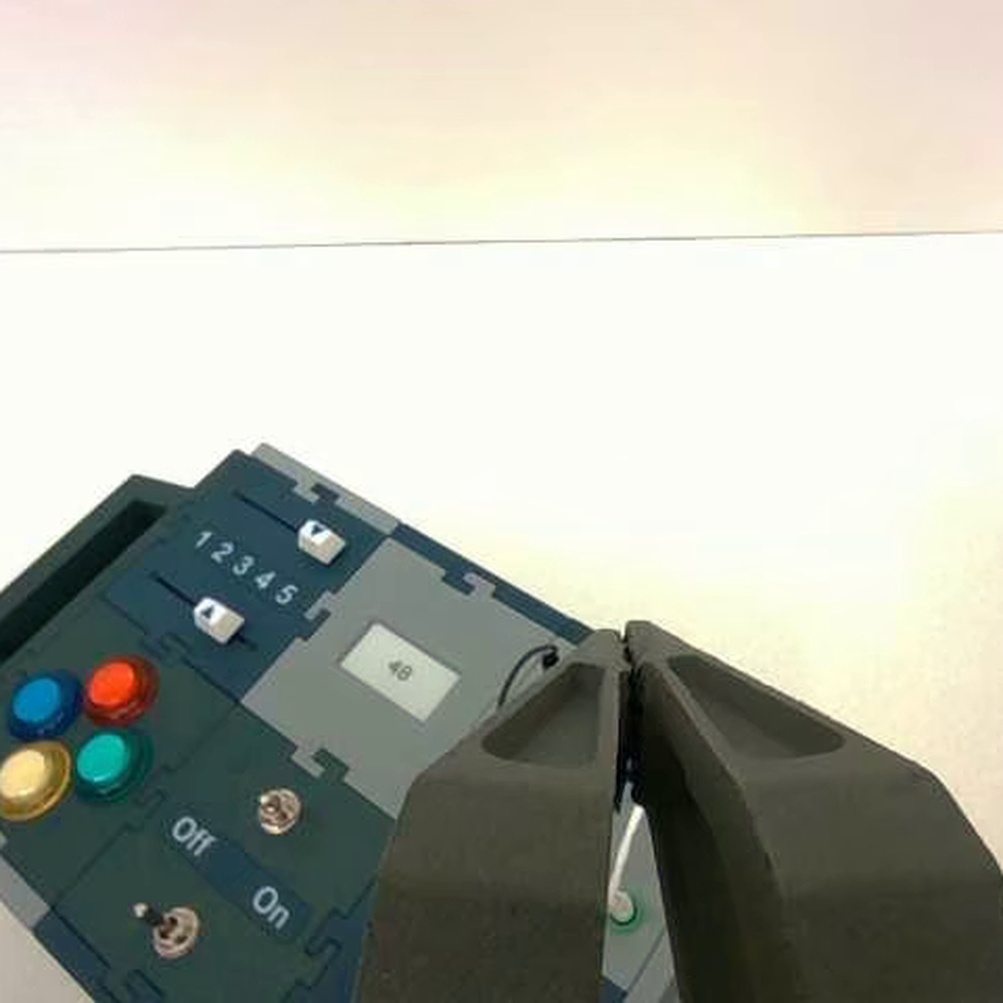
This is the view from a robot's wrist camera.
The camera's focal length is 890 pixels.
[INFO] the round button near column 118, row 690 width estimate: 3.0 centimeters
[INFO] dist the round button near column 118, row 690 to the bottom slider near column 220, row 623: 5.0 centimeters
